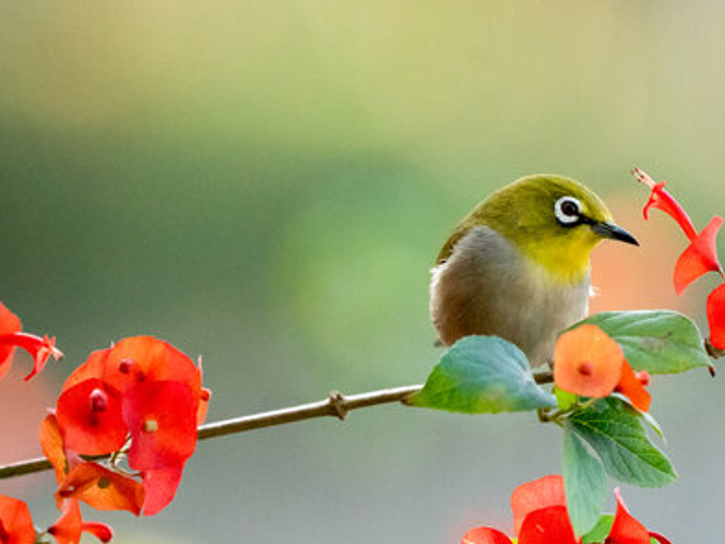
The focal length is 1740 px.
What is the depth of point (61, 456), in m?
0.226
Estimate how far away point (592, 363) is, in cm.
22.0
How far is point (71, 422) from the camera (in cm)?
22.5
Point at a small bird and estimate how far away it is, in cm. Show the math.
Location: (520, 265)
Opposite edges: (442, 341), (594, 193)
Size in pixels = √((594 - 442)² + (341 - 193)²) = 212 px
Real size ≈ 4.7 cm
Depth = focal length × real size / size in pixels = 1740 × 4.7 / 212 = 38.6 cm
